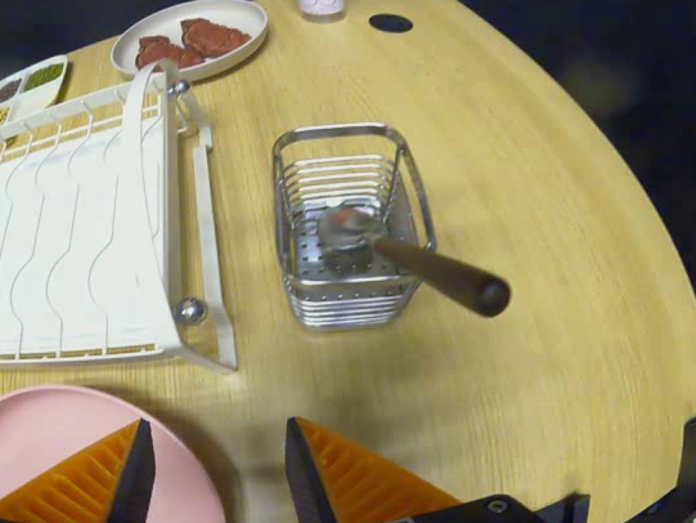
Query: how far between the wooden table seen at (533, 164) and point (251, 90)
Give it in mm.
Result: 267
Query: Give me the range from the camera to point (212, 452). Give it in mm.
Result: 218
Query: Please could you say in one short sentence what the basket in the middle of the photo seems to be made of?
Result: The basket seems to be made of shiny, silver-coloured metal.
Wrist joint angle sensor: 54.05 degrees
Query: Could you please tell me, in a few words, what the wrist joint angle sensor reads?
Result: 54.05 degrees
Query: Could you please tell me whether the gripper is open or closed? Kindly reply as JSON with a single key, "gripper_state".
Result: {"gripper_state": "open"}
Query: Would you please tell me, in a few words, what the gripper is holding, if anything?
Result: Nothing at all.
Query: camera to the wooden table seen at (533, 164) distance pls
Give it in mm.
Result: 326
